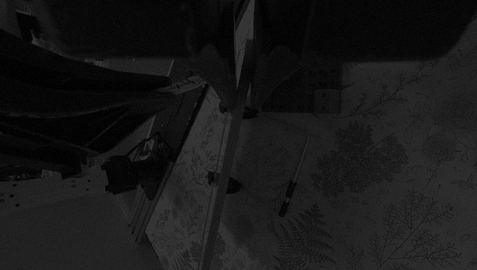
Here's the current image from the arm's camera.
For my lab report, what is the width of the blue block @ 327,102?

3.2 centimetres

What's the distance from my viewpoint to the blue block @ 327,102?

31.4 centimetres

